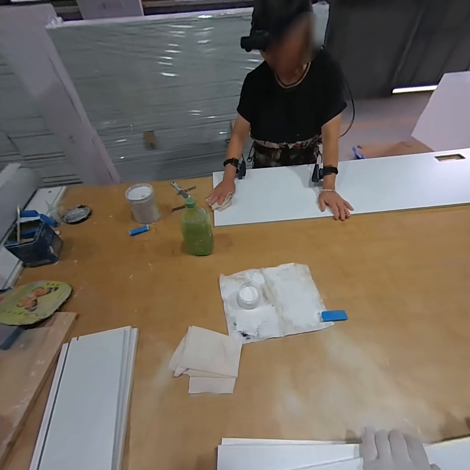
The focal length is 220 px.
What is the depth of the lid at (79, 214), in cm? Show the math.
Edges: (63, 221), (91, 209)
Actual span ≈ 12.3 cm
Apparent span = √((91 − 63)² + (221 − 209)²) = 30 px
Distance from the camera = focal length × actual span / apparent span = 220 × 12.3 / 30 = 90.2 cm
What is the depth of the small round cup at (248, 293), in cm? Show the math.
Edges: (248, 281), (248, 309)
Actual span ≈ 7.9 cm
Apparent span = 309 − 281 = 28 px
Distance from the camera = focal length × actual span / apparent span = 220 × 7.9 / 28 = 62.1 cm
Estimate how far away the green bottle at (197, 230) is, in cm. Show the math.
Edges: (189, 196), (199, 256)
Actual span ≈ 18.6 cm
Apparent span = √((199 − 189)² + (256 − 196)²) = 61 px
Distance from the camera = focal length × actual span / apparent span = 220 × 18.6 / 61 = 67.1 cm
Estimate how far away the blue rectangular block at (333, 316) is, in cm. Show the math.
Edges: (319, 316), (347, 315)
Actual span ≈ 7.4 cm
Apparent span = √((347 − 319)² + (316 − 315)²) = 28 px
Distance from the camera = focal length × actual span / apparent span = 220 × 7.4 / 28 = 58.1 cm
